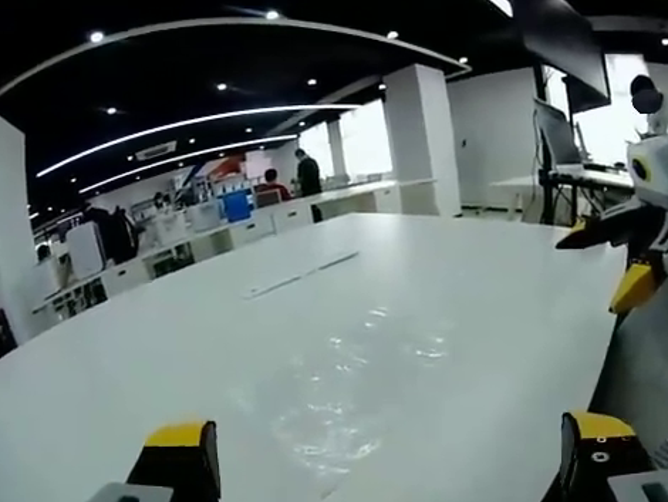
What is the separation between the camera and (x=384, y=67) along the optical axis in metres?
4.200

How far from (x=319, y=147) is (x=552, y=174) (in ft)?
20.506

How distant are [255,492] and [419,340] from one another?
24.6 centimetres

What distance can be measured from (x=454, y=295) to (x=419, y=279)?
0.299 ft

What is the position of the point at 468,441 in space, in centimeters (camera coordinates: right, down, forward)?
(9.8, 14.4, 18.0)

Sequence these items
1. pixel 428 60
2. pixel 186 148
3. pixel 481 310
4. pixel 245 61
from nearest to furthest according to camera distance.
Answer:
pixel 481 310 < pixel 245 61 < pixel 428 60 < pixel 186 148

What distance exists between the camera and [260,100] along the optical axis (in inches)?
192.64

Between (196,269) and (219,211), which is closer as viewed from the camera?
(196,269)

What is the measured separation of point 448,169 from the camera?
4281 mm

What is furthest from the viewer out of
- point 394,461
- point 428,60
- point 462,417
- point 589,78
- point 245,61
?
point 428,60

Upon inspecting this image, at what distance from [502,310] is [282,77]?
485.0 centimetres

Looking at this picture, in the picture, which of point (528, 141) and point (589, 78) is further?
point (528, 141)

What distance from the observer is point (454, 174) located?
435.4 centimetres

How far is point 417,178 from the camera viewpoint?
14.416 feet

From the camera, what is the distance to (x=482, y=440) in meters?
0.176

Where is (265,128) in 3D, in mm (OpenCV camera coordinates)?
(-1617, -2735, 6312)

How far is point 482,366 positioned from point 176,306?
25.68 inches

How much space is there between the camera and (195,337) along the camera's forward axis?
46.5 cm

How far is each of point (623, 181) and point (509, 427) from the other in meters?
0.823

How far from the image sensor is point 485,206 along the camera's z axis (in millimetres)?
4521

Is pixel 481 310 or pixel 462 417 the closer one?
pixel 462 417

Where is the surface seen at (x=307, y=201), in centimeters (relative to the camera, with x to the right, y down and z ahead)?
(-28.6, -52.7, 318.6)

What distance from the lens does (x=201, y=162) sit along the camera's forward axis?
20.280 ft
